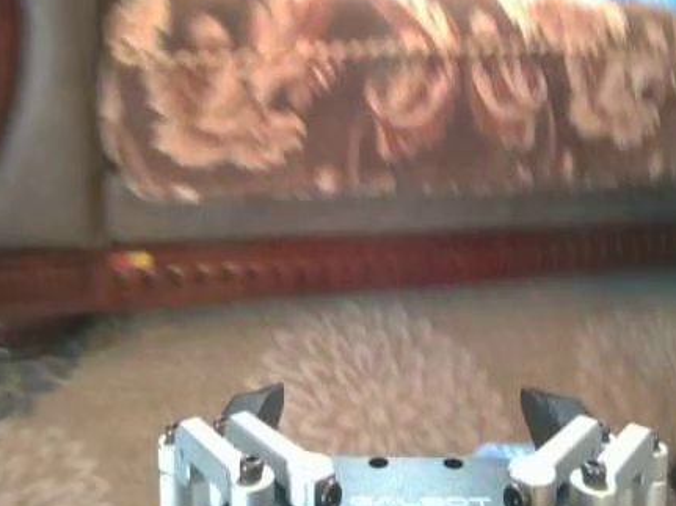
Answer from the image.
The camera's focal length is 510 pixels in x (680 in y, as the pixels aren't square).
point [372, 97] vs point [529, 273] farther ... point [529, 273]
point [468, 273] / point [87, 292] distance ... 63.8 cm
point [529, 273] to point [584, 314] dist ... 19.4 cm
point [87, 292] compared to point [350, 46], nearer ... point [350, 46]
measured depth of point [468, 273] ... 94.8 cm
depth to point [427, 19] ... 70.9 cm
sensor-to-point [584, 314] distance ... 107.2 cm
